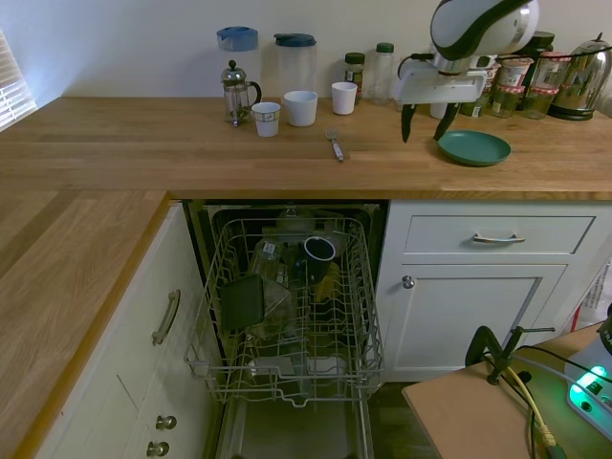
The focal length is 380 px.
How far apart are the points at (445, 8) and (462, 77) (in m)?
0.224
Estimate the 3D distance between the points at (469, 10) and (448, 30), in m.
0.037
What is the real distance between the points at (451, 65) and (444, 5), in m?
0.155
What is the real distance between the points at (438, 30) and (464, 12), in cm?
4.5
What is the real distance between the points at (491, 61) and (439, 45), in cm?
21.1
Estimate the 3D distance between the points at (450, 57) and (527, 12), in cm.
13.2
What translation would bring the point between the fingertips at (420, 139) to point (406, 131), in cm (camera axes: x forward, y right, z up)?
-3.9, -4.1, 0.8
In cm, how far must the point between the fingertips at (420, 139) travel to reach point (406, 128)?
6.3
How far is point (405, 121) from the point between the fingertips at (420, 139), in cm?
7.7
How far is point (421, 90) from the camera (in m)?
0.768
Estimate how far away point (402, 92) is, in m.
0.759
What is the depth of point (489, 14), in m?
0.533
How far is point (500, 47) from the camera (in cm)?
61.4
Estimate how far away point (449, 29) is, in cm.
57.8
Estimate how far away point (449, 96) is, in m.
0.794
